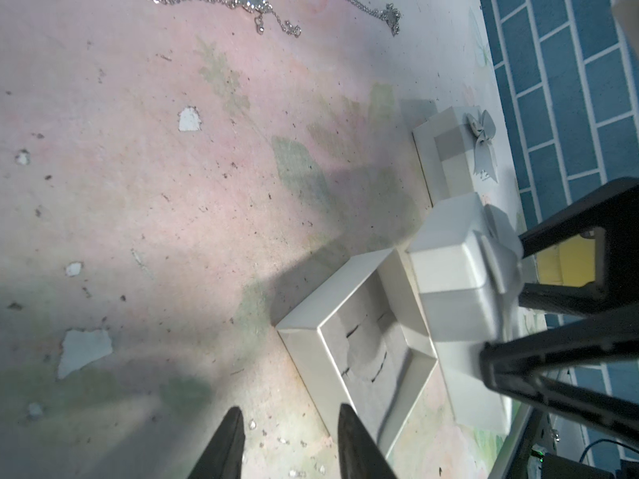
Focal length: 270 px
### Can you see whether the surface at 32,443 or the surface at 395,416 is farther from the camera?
the surface at 395,416

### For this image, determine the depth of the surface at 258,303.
about 0.123m

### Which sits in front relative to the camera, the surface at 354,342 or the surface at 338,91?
the surface at 354,342

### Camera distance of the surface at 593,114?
about 0.470m

